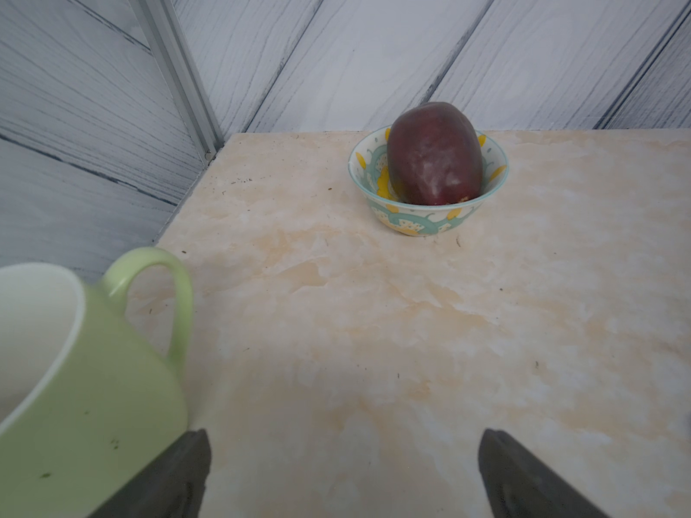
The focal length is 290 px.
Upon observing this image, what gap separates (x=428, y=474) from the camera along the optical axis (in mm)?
146

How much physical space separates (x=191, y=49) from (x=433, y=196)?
346 mm

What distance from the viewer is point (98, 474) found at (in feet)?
0.33

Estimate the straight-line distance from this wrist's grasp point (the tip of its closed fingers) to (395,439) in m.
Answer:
0.08

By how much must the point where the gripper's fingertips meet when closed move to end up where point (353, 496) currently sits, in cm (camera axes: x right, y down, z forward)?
(0.8, 5.7, 4.7)

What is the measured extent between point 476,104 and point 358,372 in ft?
1.07

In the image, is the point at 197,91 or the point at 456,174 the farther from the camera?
the point at 197,91

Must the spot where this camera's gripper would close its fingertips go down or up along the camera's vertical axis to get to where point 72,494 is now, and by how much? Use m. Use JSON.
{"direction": "down", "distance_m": 0.023}

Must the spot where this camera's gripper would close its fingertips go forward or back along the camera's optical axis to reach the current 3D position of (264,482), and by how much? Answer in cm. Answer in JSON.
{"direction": "forward", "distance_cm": 5.1}

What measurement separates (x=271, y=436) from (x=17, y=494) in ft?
0.33

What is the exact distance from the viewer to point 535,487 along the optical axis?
6.7 centimetres

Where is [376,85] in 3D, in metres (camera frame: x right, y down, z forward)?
(0.036, -0.191, 0.351)

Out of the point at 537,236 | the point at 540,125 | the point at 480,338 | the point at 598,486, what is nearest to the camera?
the point at 598,486

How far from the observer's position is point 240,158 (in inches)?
13.32

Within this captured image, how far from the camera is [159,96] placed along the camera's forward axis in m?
0.33

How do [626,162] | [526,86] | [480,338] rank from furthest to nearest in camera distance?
[526,86] > [626,162] > [480,338]

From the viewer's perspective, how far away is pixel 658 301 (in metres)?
0.20

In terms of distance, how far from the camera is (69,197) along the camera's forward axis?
9.71 inches

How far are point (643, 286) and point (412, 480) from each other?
206 mm

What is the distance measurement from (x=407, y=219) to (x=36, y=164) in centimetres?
29.8

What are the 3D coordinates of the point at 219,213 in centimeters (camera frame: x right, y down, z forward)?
(-12.2, -4.0, 27.6)

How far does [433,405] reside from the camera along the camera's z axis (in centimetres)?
16.6

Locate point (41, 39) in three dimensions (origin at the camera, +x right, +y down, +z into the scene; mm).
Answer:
(-241, -162, 223)

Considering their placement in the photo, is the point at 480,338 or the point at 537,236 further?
the point at 537,236

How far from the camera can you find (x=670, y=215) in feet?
0.83

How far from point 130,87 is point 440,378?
38.4 cm

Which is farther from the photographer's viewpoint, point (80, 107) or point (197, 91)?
point (197, 91)
